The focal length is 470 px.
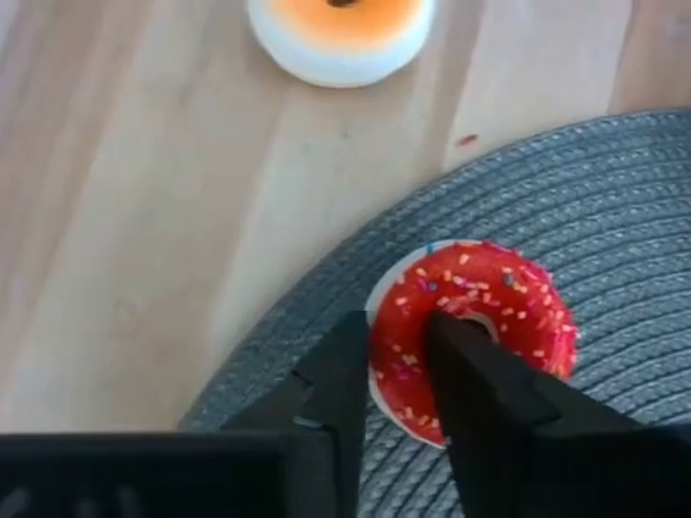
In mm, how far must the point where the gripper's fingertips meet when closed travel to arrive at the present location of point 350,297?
19

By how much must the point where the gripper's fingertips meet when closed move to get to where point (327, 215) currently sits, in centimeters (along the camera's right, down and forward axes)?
(-2.0, -3.0, 1.3)

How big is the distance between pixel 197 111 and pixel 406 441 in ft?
0.325

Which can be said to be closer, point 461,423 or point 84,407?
point 461,423

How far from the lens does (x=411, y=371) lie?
9.6 cm

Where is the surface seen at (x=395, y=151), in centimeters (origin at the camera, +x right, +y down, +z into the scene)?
(1.3, -2.8, 12.4)

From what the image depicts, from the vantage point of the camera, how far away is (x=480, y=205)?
0.122m

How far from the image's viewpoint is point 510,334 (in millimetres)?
95

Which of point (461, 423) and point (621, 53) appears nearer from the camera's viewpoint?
point (461, 423)

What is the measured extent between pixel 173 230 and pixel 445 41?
0.294 ft

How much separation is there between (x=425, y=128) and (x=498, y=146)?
21 mm

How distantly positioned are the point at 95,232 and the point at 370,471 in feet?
0.294

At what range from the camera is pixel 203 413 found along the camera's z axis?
114 millimetres

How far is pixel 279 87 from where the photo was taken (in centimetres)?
12.5

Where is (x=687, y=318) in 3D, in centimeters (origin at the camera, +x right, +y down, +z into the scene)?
(9.1, 1.6, 12.0)

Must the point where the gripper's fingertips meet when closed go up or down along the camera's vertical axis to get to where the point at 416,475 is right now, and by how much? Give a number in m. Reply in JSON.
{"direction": "down", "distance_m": 0.034}

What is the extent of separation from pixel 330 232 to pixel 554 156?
0.212ft

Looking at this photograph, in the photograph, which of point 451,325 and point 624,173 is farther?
point 624,173

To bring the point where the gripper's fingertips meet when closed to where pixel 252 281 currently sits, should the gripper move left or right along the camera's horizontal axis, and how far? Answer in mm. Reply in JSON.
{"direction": "left", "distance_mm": 38}

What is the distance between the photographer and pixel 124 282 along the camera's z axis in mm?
117

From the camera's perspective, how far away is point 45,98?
0.123m

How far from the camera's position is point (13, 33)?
124 mm

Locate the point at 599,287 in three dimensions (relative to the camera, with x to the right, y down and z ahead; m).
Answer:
(0.067, 0.007, 0.121)

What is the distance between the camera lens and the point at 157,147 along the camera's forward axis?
0.122m

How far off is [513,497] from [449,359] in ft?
0.092
